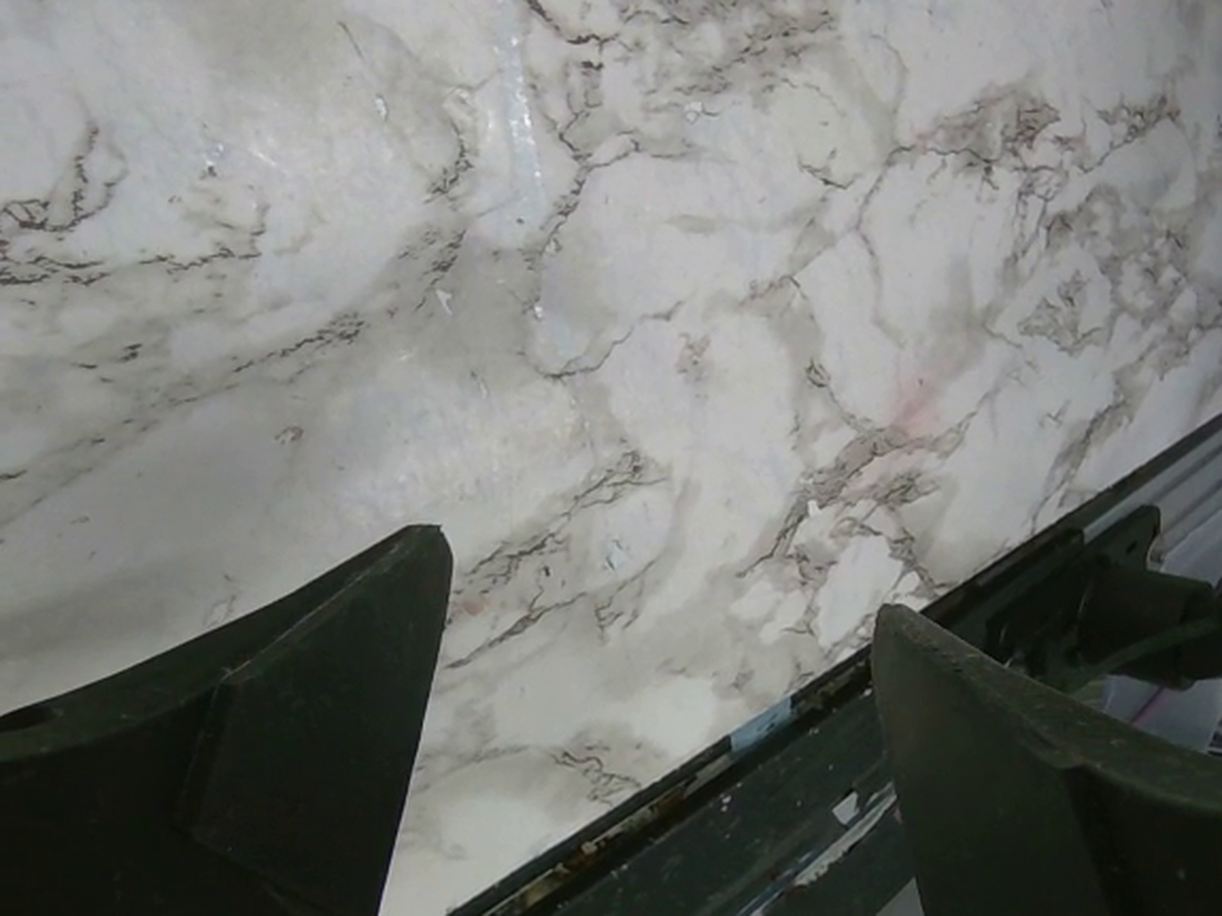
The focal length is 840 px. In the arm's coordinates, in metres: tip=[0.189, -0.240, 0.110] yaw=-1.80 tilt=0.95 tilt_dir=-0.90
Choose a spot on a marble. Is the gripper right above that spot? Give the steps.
Marble: pixel (736, 317)
Spot straight below the gripper: (419, 540)
Gap right in the picture ≈ 0.114 m
Gap up in the picture ≈ 0.062 m
Picture right, in the arm's axes = (cos(yaw), sin(yaw)) = (cos(-1.80), sin(-1.80)) = (-0.227, -0.974)
Picture up, in the arm's axes = (-sin(yaw), cos(yaw)) = (0.974, -0.227)
Move = gap right × picture right + gap up × picture up = 0.114 × (-0.227, -0.974) + 0.062 × (0.974, -0.227) = (0.035, -0.125) m
Target = tip + move = (0.189, -0.240) + (0.035, -0.125) = (0.224, -0.365) m
Length of the move = √(0.035² + (-0.125)²) = 0.130 m
Lined up (within 0.02 m)? 0.130 ≥ 0.02, so no
